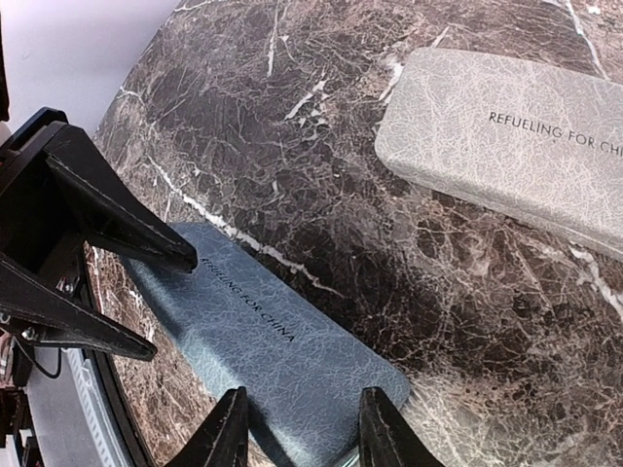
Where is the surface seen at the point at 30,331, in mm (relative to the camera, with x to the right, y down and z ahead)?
(-119, 43, 109)

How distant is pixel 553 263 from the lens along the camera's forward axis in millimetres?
119

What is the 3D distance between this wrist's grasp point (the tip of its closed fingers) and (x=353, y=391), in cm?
2.2

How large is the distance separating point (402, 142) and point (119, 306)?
0.316m

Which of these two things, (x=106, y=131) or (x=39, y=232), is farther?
(x=106, y=131)

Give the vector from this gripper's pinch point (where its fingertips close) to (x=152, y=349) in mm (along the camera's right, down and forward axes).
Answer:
(-53, -12, 11)

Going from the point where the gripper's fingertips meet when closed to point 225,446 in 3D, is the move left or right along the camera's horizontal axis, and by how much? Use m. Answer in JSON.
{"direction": "left", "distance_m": 0.019}

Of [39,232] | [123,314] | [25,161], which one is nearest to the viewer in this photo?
[25,161]

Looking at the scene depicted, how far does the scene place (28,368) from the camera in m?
0.505

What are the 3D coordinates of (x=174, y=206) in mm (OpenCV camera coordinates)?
(-114, -25, 283)

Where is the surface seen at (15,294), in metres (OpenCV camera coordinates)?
(-0.096, 0.020, 0.081)

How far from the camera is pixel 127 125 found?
1.333 feet

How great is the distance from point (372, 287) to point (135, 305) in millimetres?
236

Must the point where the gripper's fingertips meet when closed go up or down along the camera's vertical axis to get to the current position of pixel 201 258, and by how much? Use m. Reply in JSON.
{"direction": "up", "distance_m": 0.040}

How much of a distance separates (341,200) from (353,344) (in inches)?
3.41

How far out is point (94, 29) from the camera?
1.357ft

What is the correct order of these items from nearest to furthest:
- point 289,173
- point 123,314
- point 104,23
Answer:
point 289,173 < point 123,314 < point 104,23

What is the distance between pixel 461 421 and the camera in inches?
4.95

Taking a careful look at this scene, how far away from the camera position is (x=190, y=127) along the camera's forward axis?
0.988ft

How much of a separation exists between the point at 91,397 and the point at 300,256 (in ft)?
1.105

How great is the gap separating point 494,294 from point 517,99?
0.281ft

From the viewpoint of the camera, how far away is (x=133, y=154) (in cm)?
36.6

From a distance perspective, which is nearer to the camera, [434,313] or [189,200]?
[434,313]

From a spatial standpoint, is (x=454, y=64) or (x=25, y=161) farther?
(x=454, y=64)

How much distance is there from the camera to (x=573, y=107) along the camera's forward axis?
0.095 m

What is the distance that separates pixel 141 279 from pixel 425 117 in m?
0.145

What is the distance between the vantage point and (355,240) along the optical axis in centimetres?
17.9
